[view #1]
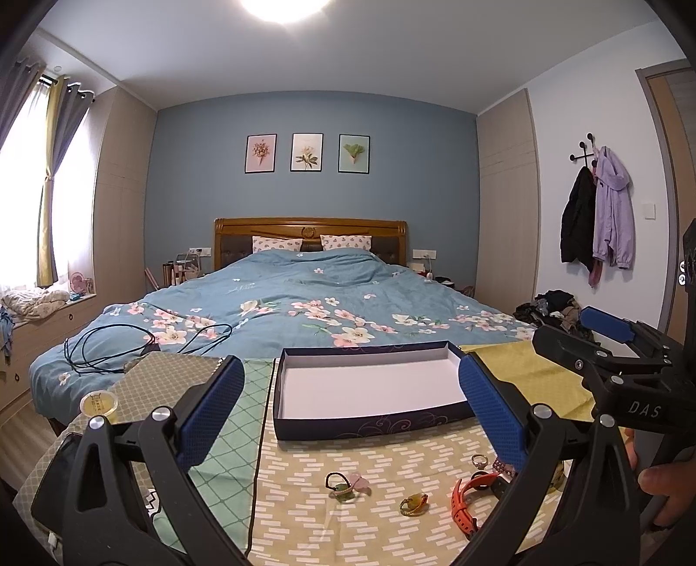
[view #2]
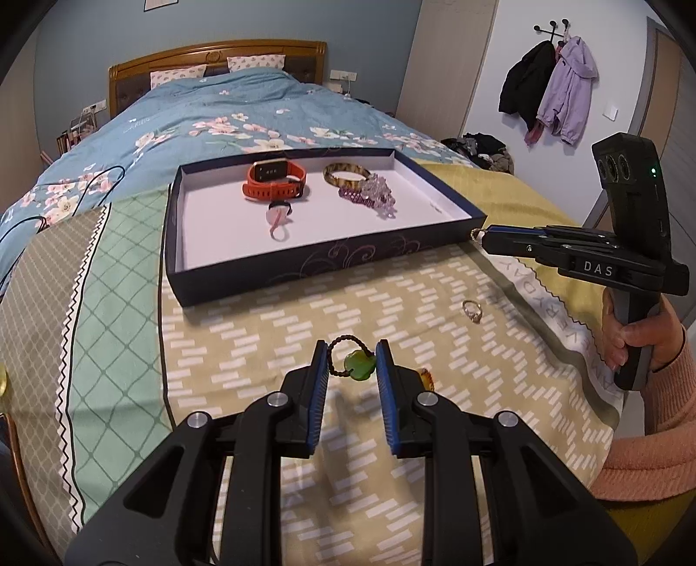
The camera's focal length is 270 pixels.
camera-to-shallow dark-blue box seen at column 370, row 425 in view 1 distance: 26 cm
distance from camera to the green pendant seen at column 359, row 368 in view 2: 12 cm
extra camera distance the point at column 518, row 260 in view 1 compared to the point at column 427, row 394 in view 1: 168 cm
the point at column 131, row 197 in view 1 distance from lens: 192 cm
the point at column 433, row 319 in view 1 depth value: 102 cm
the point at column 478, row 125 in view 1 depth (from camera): 241 cm
